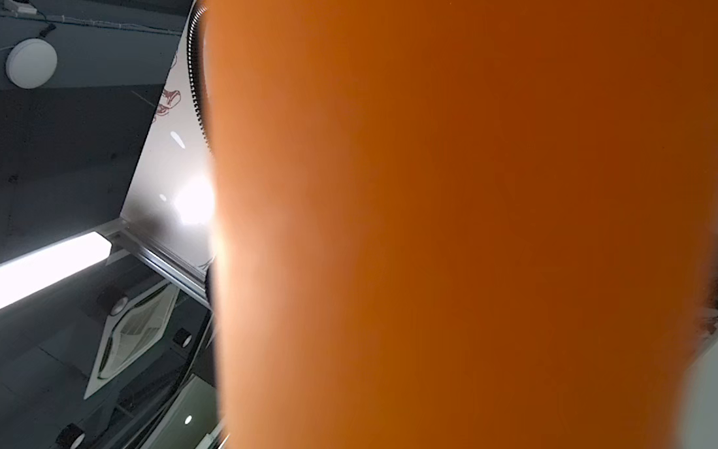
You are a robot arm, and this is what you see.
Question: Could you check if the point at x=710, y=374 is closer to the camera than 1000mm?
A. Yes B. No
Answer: A. Yes

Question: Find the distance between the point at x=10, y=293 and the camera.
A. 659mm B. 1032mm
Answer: A. 659mm

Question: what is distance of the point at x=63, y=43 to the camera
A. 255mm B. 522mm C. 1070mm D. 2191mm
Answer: D. 2191mm

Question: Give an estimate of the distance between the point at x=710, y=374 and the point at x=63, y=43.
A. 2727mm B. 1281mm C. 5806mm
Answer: A. 2727mm

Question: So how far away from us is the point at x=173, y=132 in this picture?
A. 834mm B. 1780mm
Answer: A. 834mm

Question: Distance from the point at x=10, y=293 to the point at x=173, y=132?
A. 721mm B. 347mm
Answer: B. 347mm

